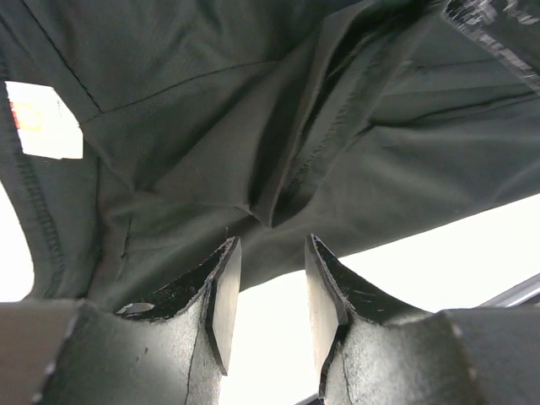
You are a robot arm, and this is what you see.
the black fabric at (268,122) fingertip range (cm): 6.4
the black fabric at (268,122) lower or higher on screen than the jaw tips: higher
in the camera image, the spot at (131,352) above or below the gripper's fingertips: below
